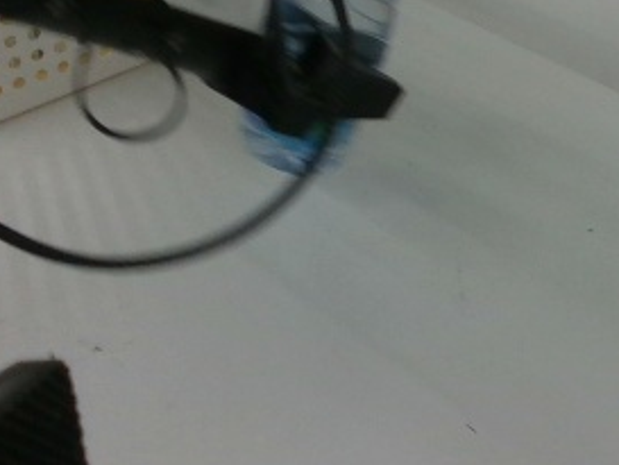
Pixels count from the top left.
Input: Compared to the point at (577, 379), how much farther from the lens is the point at (554, 30), in inches? Number only.
Output: 10.9
Input: Between the point at (463, 141) and the point at (502, 302), what's closest to the camera?
Output: point at (502, 302)
Input: Assess if the point at (87, 144) is at a larger distance from the camera than the point at (302, 339). (yes/no)
Output: yes
Input: Is the point at (604, 178) less than 20 inches out from the lens? (yes/no)
Output: no
Input: Now find how far the point at (577, 379) is from the point at (604, 178). [inches] Number only.
Output: 6.8
